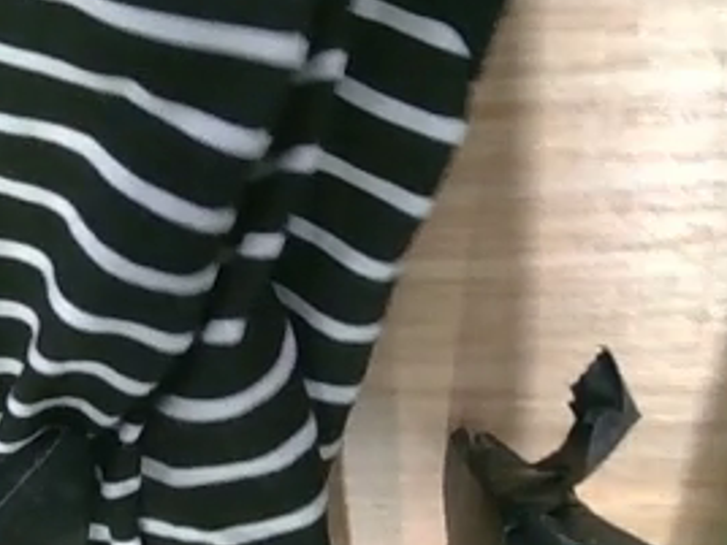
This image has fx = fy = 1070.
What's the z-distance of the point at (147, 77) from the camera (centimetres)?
10.8cm.
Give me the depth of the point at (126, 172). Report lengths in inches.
4.4in.
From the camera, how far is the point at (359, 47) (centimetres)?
11.7cm.
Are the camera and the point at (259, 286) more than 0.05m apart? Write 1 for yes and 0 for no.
1
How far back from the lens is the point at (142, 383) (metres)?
0.123m.
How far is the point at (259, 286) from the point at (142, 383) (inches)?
0.7in.
